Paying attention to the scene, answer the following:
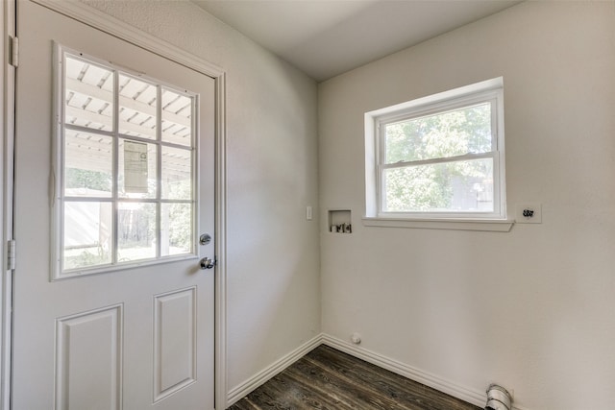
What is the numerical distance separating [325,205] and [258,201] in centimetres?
73

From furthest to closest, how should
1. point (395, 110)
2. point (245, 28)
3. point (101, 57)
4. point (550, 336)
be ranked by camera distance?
1. point (395, 110)
2. point (245, 28)
3. point (550, 336)
4. point (101, 57)

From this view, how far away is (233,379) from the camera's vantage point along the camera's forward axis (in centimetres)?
168

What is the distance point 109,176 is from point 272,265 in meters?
1.16

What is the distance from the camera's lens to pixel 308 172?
233 centimetres

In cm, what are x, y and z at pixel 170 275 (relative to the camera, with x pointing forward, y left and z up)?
(140, 73, -37)

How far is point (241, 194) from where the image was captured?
5.74 feet

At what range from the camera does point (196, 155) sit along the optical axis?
4.97 ft

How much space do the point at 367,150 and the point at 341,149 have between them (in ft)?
0.77

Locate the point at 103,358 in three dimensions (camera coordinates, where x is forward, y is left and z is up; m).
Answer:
(1.17, 0.91, -0.68)

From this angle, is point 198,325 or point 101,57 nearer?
point 101,57

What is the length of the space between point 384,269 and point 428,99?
1289 millimetres

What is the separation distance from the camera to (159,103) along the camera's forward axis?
1.38 metres

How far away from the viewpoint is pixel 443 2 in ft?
4.94

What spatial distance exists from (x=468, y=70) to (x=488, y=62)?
0.35ft

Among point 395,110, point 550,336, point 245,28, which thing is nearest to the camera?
point 550,336

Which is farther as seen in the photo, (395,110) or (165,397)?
(395,110)

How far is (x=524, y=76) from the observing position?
4.96ft

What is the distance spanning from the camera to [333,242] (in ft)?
7.67

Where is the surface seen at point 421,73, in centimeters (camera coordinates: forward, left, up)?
(186, -80, 93)

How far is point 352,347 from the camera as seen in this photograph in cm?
221

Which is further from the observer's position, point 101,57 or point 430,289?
point 430,289

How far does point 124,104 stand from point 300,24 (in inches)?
45.5
